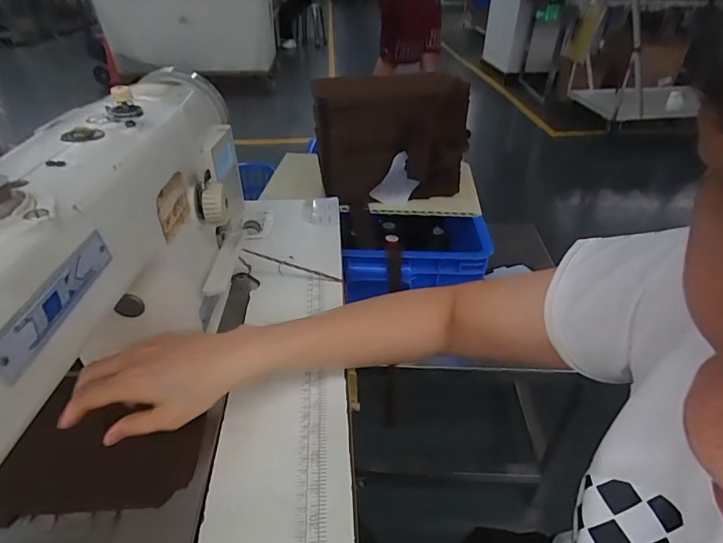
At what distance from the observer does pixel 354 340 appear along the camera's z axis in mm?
382

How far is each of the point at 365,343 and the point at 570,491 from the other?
73.3 cm

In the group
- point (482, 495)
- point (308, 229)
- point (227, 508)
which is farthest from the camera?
point (482, 495)

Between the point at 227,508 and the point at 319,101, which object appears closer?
the point at 227,508

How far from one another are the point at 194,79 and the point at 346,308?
1.070 feet

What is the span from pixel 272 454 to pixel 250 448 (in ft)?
0.061

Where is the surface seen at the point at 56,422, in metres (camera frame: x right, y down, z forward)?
(-0.237, 0.118, 0.339)

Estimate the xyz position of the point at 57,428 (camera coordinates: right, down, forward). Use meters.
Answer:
(-0.235, 0.121, 0.337)

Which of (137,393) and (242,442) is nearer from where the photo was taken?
(137,393)

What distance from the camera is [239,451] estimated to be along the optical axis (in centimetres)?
35.4

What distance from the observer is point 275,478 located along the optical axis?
0.341m

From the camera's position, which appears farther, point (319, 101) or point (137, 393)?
point (319, 101)

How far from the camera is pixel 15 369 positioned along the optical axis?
0.638ft

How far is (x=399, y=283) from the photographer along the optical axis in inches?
27.45

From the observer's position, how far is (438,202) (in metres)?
0.791

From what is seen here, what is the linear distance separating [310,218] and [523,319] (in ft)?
1.301

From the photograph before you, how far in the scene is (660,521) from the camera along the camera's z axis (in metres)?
0.226

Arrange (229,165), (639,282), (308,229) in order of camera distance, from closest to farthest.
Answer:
(639,282) → (229,165) → (308,229)

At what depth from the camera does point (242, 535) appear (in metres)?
0.305

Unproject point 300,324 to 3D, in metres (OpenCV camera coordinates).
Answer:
(-0.053, 0.046, 0.376)

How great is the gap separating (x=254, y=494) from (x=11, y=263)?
8.94 inches

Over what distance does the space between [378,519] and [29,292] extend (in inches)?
39.60

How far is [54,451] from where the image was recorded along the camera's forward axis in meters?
0.333
